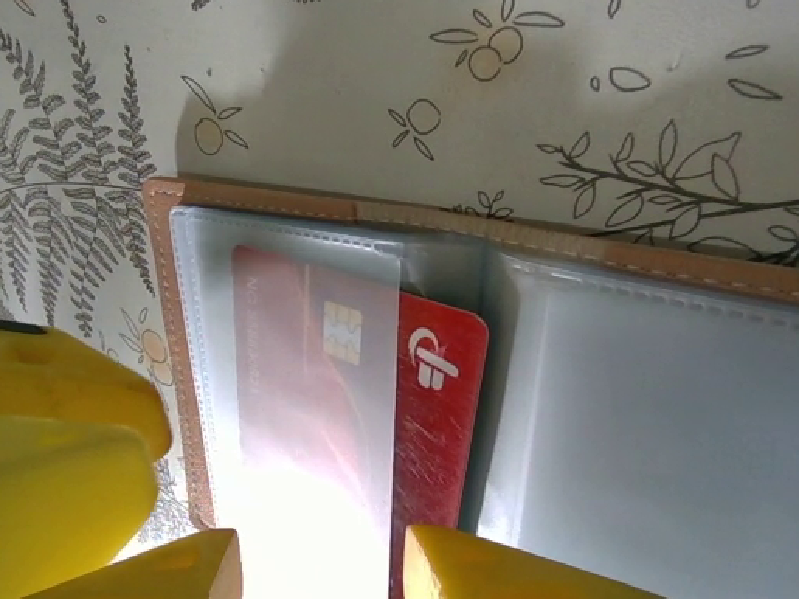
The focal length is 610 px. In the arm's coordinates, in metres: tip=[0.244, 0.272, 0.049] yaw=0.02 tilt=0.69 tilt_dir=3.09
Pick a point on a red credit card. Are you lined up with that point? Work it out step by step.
Red credit card: at (441, 337)
Going straight down, the gripper lands at: (412, 475)
Error right in the picture ≈ 0.005 m
Error up in the picture ≈ 0.029 m
Picture right, in the arm's axes = (cos(yaw), sin(yaw)) = (cos(0.02), sin(0.02)) = (1.000, 0.020)
Picture up, in the arm's axes = (-sin(yaw), cos(yaw)) = (-0.020, 1.000)
Move = error right · picture right + error up · picture up = 0.005 · (1.000, 0.020) + 0.029 · (-0.020, 1.000) = (0.004, 0.029) m
Goal = tip + move = (0.244, 0.272) + (0.004, 0.029) = (0.248, 0.301) m
Length of the move = √(0.004² + 0.029²) = 0.029 m
Lined up (within 0.02 m)? 0.029 ≥ 0.02, so no
